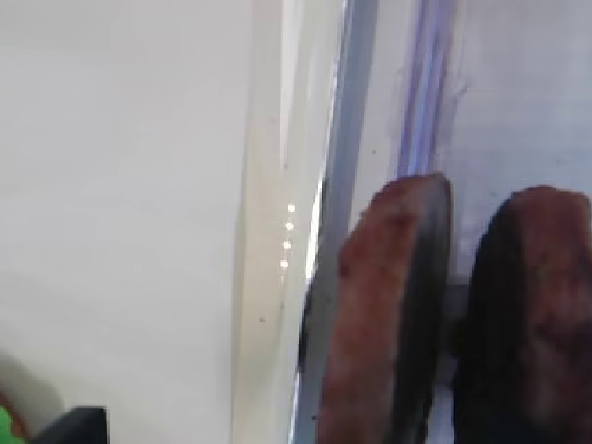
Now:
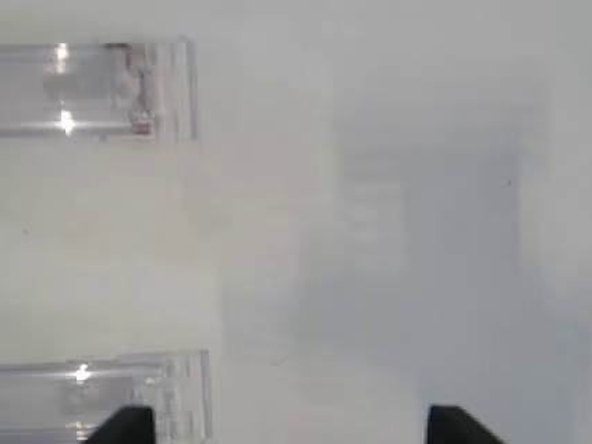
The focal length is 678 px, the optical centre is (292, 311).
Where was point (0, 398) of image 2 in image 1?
out of view
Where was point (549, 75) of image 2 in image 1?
out of view
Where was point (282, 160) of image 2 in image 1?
out of view
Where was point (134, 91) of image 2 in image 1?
out of view
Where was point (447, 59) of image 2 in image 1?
out of view
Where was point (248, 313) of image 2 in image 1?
out of view
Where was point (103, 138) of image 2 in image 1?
out of view
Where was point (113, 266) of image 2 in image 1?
out of view
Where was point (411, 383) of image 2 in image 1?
out of view
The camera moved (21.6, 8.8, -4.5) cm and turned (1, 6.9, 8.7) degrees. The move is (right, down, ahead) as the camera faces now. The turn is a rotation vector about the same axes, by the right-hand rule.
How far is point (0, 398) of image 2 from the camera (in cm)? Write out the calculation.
Same point in image 1: out of view, so can't triangulate
Depth by eye ≈ 28.4 cm
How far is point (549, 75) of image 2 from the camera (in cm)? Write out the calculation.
Same point in image 1: out of view, so can't triangulate
Depth by eye ≈ 27.5 cm
